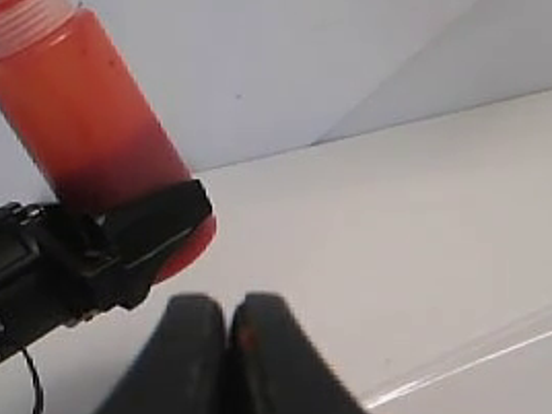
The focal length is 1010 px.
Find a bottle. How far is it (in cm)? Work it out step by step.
Position in the image: (79, 108)
Opposite edges: (0, 106), (109, 40)
Apparent size = √((109 - 0)² + (106 - 40)²) = 127 px
Physical size ≈ 5.8 cm
Distance from the camera = focal length · physical size / apparent size = 1010 · 5.8 / 127 = 46.1 cm
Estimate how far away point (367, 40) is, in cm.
84.4
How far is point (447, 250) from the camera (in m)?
0.635
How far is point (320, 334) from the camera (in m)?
0.614
